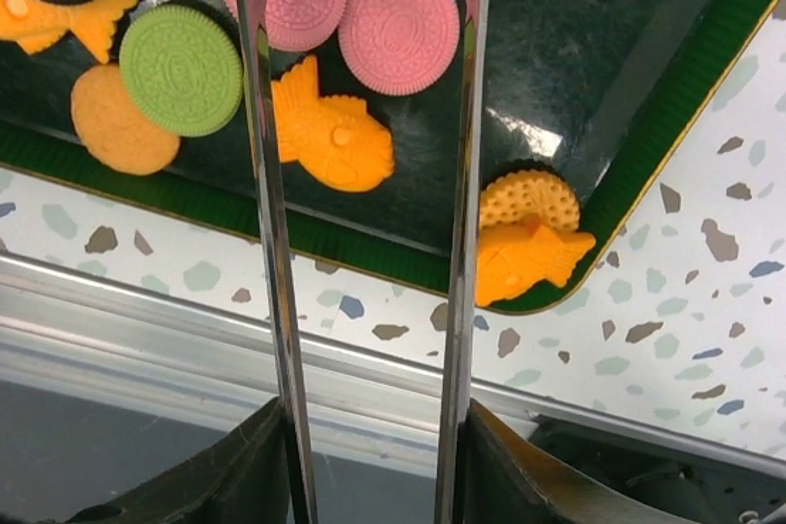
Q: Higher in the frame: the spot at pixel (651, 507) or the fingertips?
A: The fingertips.
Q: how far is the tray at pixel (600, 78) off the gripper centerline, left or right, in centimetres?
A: Right: 8.9cm.
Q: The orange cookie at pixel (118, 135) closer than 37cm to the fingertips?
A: Yep.
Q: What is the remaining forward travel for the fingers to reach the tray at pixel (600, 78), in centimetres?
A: Roughly 14.1cm.
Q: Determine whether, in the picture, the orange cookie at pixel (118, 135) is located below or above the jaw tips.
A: Above.
